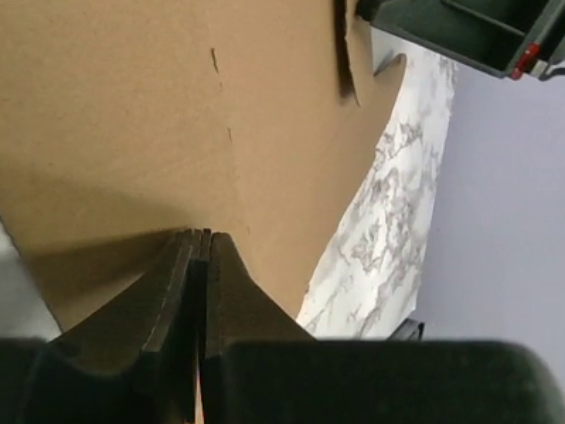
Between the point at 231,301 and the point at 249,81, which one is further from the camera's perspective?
the point at 249,81

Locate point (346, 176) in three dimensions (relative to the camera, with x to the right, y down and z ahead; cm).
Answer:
(3.7, -2.2, 33.8)

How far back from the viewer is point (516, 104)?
26.52 inches

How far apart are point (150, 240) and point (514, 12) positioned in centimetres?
23.2

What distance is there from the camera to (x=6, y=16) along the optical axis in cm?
10.3

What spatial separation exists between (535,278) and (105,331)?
0.689 meters

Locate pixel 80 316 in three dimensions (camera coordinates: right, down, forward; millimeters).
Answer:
(-54, 28, 145)

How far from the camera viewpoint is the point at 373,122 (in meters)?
0.367

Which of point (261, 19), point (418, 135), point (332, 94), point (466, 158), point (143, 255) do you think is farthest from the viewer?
point (466, 158)

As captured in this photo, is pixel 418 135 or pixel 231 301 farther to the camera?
pixel 418 135

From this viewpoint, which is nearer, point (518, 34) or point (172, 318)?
point (172, 318)

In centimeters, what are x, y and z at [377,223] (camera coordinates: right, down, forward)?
(7.2, 0.8, 44.1)

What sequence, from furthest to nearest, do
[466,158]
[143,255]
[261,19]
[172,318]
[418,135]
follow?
1. [466,158]
2. [418,135]
3. [261,19]
4. [143,255]
5. [172,318]

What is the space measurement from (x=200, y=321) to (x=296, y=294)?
0.218 meters

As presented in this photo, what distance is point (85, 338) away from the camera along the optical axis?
0.250ft

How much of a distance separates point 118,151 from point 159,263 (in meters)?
0.041

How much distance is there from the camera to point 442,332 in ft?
2.411

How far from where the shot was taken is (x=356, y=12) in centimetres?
27.8

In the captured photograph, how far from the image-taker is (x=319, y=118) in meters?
0.277

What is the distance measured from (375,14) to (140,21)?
0.168m

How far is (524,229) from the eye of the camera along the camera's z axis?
2.246 feet

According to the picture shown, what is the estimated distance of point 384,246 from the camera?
48.4 centimetres

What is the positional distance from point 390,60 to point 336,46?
0.381ft
